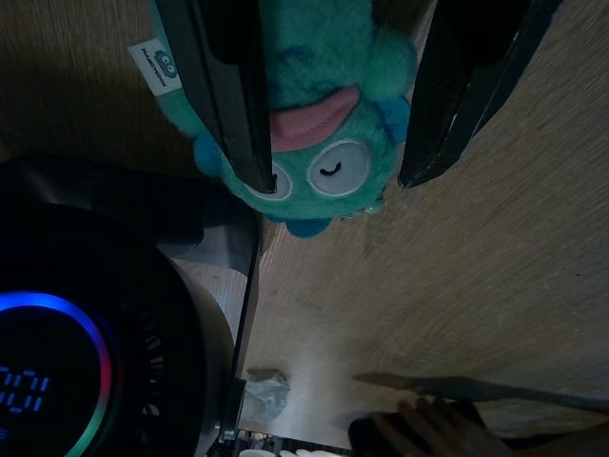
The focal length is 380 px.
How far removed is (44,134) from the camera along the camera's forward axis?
19.1cm

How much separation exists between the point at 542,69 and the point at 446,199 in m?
0.070

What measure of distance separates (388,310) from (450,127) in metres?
0.228

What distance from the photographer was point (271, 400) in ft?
1.607

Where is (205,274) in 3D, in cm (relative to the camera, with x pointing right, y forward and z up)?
(-7.3, 27.7, -2.7)

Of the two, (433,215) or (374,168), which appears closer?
(374,168)

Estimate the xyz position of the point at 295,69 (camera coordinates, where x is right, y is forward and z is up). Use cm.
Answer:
(-0.3, 9.7, 4.3)

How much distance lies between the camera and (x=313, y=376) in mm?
436

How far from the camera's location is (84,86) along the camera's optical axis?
0.164 meters

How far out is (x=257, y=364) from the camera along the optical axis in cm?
42.5

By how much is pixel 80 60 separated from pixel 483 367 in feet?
1.246

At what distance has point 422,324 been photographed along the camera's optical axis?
0.302 m

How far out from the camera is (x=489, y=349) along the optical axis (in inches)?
12.77

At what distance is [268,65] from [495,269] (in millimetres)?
197

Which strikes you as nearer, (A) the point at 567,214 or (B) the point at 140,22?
(B) the point at 140,22

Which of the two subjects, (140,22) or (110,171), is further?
(110,171)

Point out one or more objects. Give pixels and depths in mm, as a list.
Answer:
- teal plush toy (324, 142): 116 mm

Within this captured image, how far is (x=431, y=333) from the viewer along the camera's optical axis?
1.031ft
